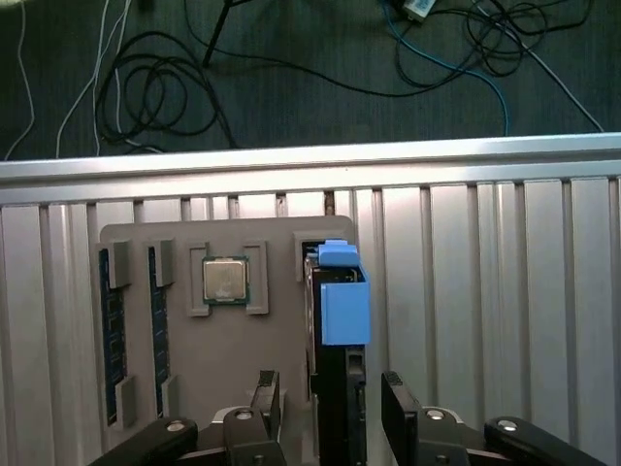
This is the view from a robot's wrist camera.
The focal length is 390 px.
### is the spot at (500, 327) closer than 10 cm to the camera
Nope.

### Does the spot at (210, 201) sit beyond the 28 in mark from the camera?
Nope.

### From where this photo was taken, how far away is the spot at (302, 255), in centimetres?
27.4

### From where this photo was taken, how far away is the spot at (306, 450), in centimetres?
31.3

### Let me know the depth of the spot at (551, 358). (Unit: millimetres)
321

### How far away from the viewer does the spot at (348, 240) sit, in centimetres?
31.4

